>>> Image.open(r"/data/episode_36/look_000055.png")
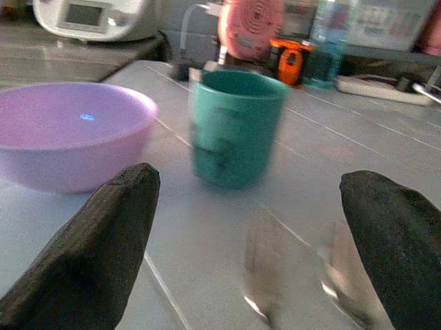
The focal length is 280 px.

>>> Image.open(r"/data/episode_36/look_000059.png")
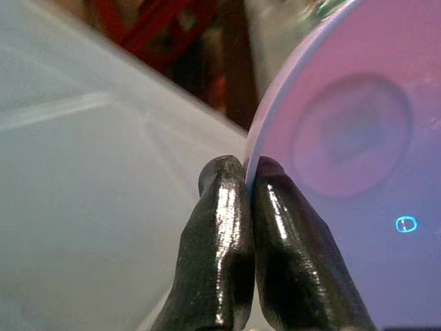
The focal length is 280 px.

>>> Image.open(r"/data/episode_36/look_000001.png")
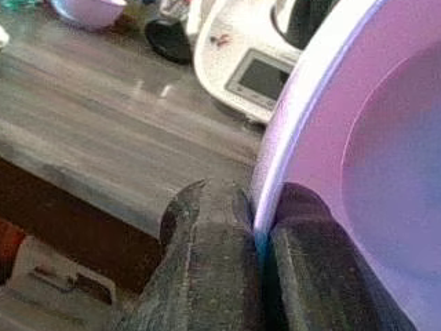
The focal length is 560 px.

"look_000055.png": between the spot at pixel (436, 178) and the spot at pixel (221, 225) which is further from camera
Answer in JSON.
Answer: {"answer": "spot at pixel (436, 178)"}
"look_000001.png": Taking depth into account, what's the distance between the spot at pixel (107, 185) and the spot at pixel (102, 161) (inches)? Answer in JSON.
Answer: {"answer_in": 1.7}
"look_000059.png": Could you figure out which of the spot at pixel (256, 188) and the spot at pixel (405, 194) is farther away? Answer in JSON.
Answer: {"answer": "spot at pixel (405, 194)"}
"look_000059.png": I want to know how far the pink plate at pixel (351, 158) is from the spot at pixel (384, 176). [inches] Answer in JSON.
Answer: {"answer_in": 1.0}
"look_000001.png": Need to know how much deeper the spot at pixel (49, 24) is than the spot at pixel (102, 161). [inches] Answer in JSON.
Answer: {"answer_in": 16.5}
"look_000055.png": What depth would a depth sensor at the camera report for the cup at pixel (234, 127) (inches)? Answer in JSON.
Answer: {"answer_in": 7.8}
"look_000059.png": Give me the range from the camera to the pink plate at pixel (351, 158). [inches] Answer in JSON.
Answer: {"answer_in": 5.4}
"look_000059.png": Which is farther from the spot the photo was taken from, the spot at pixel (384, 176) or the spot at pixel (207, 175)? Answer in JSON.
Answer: {"answer": "spot at pixel (384, 176)"}
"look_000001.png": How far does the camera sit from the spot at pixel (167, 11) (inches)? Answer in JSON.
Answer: {"answer_in": 41.0}
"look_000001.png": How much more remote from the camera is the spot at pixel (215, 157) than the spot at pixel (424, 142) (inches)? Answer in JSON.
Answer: {"answer_in": 18.7}
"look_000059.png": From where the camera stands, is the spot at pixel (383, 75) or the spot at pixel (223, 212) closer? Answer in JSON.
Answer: {"answer": "spot at pixel (223, 212)"}
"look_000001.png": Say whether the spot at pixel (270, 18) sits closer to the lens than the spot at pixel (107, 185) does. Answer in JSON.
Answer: {"answer": false}
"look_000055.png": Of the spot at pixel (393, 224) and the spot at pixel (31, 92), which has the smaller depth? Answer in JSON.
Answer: {"answer": "spot at pixel (393, 224)"}
